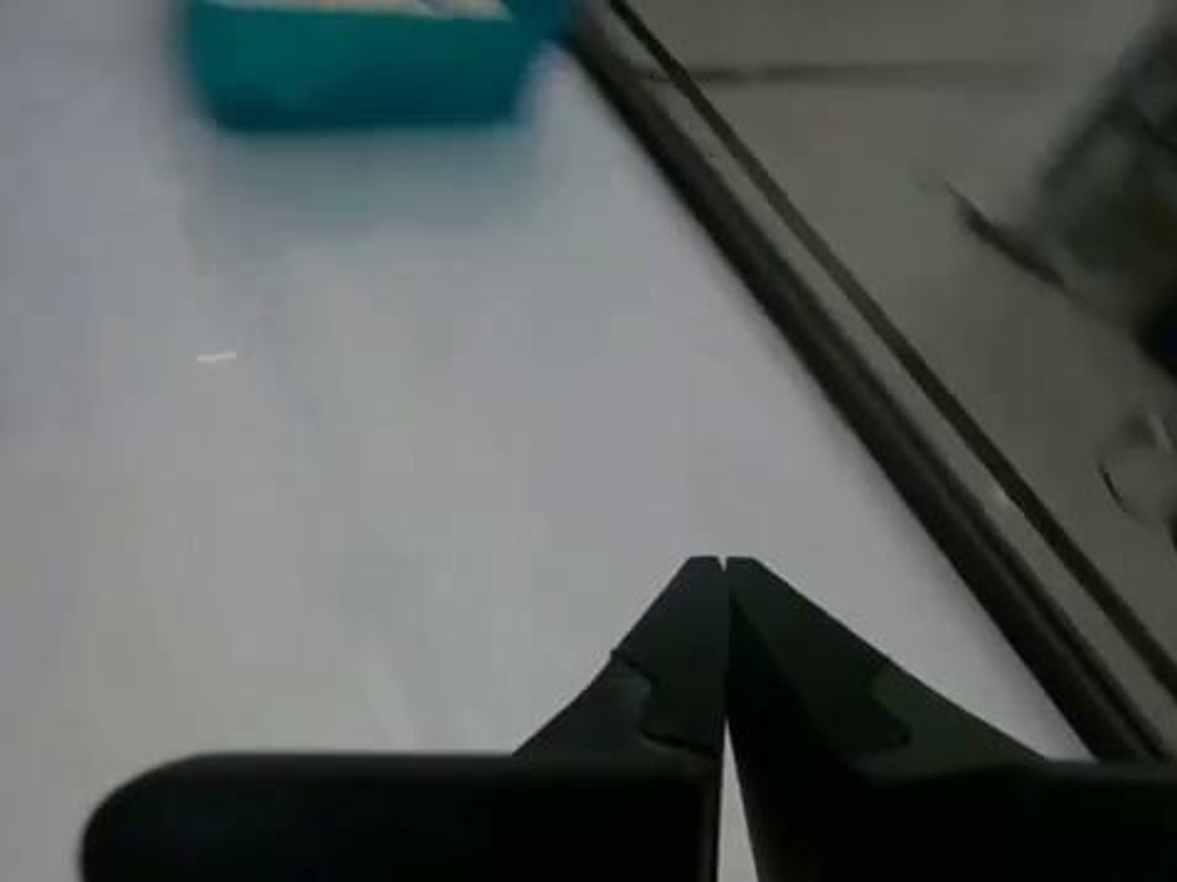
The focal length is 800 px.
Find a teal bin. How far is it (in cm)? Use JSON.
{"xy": [345, 65], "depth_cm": 36.6}
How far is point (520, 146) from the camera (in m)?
0.446
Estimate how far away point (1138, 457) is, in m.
1.903
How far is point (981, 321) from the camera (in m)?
2.027
